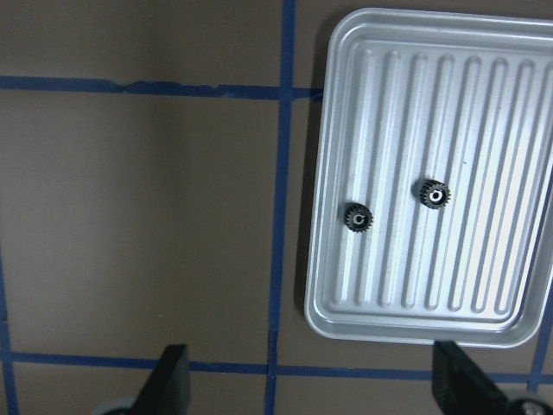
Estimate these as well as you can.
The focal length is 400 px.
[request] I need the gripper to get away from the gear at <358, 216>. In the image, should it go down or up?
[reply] down
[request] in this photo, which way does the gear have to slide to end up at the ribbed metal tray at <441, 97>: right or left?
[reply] right
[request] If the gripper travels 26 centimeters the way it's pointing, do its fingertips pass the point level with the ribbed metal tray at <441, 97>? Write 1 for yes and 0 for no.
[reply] 1
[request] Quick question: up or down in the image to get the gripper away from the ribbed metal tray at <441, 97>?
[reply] down
